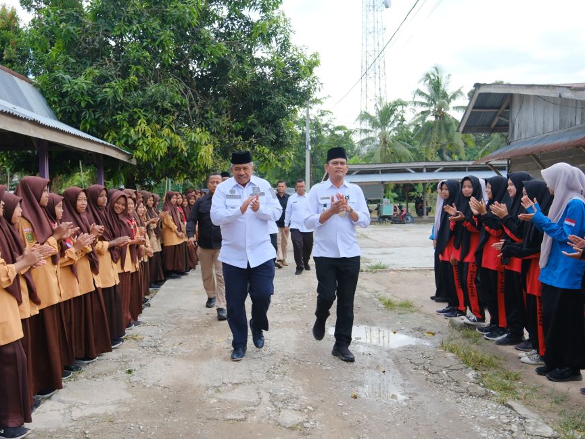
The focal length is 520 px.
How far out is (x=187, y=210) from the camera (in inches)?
442

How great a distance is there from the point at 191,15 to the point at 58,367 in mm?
9155

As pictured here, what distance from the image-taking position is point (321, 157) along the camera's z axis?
36057mm

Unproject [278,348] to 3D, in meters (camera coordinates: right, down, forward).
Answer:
(-0.15, 1.34, 5.40)

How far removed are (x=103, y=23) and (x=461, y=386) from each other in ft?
34.1

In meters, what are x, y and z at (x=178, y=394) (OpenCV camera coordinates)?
(-0.91, 1.40, 4.10)

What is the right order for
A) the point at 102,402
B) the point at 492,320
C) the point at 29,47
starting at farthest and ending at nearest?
the point at 29,47 → the point at 492,320 → the point at 102,402

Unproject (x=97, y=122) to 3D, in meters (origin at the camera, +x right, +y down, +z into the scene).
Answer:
(-4.17, -2.09, 10.73)

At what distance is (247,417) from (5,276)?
1906 mm

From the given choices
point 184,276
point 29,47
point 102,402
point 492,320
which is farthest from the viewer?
point 29,47

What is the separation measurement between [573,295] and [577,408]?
3.06 ft

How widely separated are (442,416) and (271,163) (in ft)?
33.9

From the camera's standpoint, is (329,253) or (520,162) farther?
(520,162)

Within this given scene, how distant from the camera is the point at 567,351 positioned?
4.51 meters

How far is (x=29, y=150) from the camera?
10738 millimetres

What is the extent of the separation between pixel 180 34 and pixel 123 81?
2007 mm

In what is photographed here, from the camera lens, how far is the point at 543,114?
10.3m

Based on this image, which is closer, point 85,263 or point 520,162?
point 85,263

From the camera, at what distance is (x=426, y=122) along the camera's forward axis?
3212 cm

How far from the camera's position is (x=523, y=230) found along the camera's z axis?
5.27 metres

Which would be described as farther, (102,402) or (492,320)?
(492,320)

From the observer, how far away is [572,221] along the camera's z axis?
14.5 feet

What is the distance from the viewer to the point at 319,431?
3546 millimetres
